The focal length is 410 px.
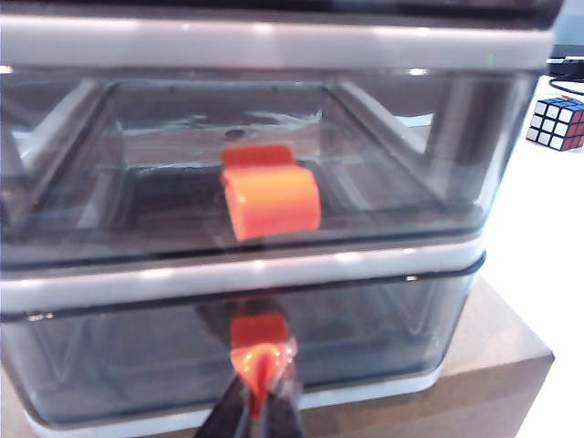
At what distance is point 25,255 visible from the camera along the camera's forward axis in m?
0.09

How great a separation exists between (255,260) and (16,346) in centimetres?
6.2

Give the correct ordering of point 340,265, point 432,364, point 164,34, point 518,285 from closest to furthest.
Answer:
point 164,34
point 340,265
point 432,364
point 518,285

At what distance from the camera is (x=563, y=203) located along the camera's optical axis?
45.2cm

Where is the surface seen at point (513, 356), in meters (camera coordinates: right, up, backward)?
(0.076, -0.049, -0.149)

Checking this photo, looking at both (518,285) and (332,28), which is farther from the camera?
(518,285)

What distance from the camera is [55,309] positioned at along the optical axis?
3.87 inches

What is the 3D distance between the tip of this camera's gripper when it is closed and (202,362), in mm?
26

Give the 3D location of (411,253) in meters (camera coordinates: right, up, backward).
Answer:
(0.029, -0.008, -0.106)

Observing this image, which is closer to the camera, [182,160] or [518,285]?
[182,160]

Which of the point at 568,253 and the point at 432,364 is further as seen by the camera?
the point at 568,253

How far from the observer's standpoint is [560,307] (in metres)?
0.31

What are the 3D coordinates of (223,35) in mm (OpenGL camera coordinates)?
(-14, 34, -76)

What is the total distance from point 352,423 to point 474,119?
0.10 meters

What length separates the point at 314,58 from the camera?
3.24 inches

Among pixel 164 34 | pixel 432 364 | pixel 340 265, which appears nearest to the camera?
pixel 164 34

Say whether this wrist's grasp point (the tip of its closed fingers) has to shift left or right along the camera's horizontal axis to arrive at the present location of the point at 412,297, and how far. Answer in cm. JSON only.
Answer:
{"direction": "right", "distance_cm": 4.1}

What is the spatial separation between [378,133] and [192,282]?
57 millimetres

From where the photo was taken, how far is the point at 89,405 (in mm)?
116

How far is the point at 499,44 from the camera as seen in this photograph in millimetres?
88

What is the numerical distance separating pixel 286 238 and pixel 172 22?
51 millimetres

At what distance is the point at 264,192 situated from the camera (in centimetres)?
8.1

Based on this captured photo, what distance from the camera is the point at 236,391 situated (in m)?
0.09

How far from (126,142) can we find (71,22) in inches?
0.96

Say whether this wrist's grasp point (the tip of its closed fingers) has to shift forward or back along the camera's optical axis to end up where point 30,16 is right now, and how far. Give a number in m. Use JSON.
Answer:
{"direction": "back", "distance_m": 0.025}

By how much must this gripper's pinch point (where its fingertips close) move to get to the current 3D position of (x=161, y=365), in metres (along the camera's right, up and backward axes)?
(-0.028, -0.001, -0.018)

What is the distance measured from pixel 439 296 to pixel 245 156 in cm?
6.7
